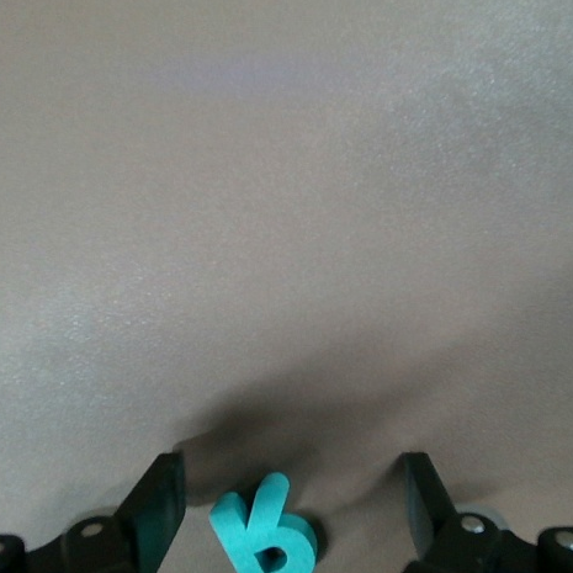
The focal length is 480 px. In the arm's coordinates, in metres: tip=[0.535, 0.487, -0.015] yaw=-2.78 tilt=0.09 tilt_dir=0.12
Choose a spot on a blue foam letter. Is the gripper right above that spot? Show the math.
Blue foam letter: pixel (270, 546)
Spot straight below the gripper: (293, 466)
Error right in the image ≈ -0.005 m
Error up in the image ≈ -0.016 m
Image right, in the arm's axes = (cos(yaw), sin(yaw)) = (cos(-2.78), sin(-2.78)) = (-0.935, -0.354)
Image up, in the arm's axes = (-sin(yaw), cos(yaw)) = (0.354, -0.935)
Move = error right * image right + error up * image up = -0.005 * (-0.935, -0.354) + (-0.016) * (0.354, -0.935) = (-0.001, 0.017) m
New position = tip + move = (0.535, 0.487) + (-0.001, 0.017) = (0.534, 0.504) m
Length of the move = sqrt((-0.001)^2 + 0.017^2) = 0.017 m
Lined up (within 0.02 m)? 0.017 < 0.02, so yes
